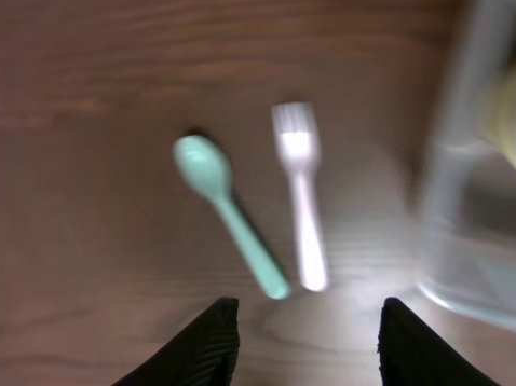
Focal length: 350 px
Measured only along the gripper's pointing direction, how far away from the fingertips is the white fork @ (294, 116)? 20.3 cm
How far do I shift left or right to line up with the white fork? Left: 0.6 cm
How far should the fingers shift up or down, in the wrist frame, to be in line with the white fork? Up: 0.4 cm
